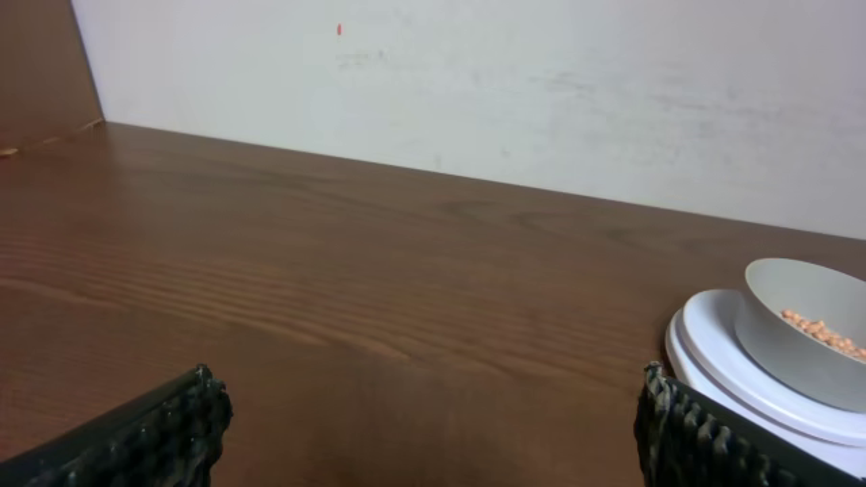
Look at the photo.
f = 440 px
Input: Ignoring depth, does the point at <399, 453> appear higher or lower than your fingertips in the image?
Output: lower
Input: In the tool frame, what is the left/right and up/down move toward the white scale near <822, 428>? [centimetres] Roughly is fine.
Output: right by 23, down by 14
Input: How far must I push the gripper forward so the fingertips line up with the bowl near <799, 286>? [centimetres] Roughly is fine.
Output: 22
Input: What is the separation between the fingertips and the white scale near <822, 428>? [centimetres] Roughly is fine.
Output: 30
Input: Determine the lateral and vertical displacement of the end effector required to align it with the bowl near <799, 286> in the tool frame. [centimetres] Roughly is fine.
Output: right by 28, down by 10
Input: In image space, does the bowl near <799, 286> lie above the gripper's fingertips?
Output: yes
